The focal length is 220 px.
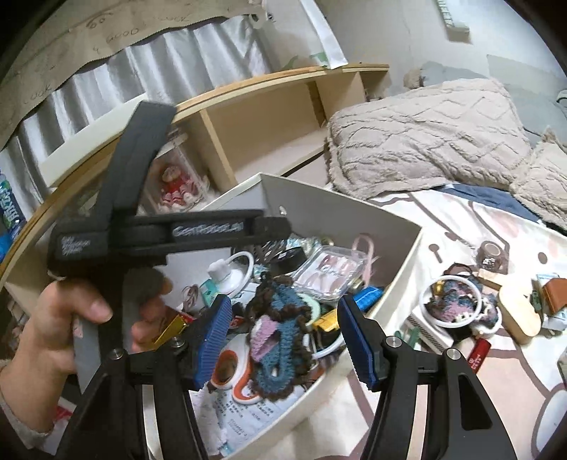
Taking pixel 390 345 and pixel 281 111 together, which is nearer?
pixel 390 345

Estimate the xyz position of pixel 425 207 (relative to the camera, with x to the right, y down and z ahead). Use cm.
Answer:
(27.0, -6.9, 35.6)

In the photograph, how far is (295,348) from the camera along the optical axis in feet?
0.477

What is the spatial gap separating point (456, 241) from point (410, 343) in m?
0.205

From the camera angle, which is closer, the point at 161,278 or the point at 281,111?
the point at 161,278

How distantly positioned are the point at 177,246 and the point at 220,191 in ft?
1.866

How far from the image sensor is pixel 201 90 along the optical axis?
0.628 metres

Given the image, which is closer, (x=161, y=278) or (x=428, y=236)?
(x=161, y=278)

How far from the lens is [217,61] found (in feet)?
1.977

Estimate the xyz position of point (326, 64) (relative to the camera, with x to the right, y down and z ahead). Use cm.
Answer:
(13.8, -60.5, 54.7)

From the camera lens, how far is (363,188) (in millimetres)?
421

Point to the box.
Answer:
[354,219]

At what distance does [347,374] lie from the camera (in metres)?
0.191

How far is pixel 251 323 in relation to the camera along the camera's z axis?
19.8 centimetres

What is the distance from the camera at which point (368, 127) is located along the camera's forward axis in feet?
1.454

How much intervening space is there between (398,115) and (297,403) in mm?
613

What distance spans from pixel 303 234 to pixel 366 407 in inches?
10.56

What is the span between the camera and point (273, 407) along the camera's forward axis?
137 millimetres

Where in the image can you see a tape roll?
(491, 251)

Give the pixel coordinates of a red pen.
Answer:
(478, 354)
